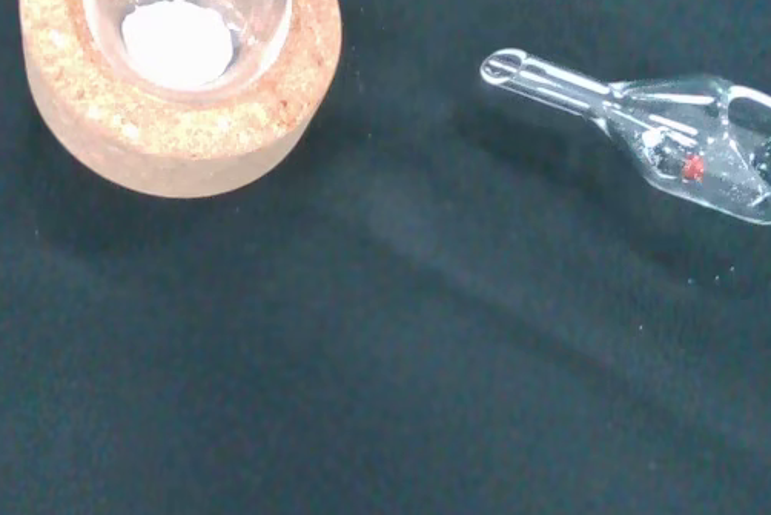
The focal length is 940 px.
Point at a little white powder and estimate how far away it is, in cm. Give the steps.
Location: (183, 36)
Endpoints: (125, 44), (232, 44)
Size in pixels = 232 - 125 = 107 px
Physical size ≈ 2.5 cm
Distance from the camera = focal length · physical size / size in pixels = 940 · 2.5 / 107 = 22.0 cm
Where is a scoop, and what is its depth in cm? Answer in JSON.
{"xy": [665, 136], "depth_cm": 27.1}
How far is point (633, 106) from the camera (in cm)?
27.0
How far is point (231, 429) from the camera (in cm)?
23.0
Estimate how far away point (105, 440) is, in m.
0.222
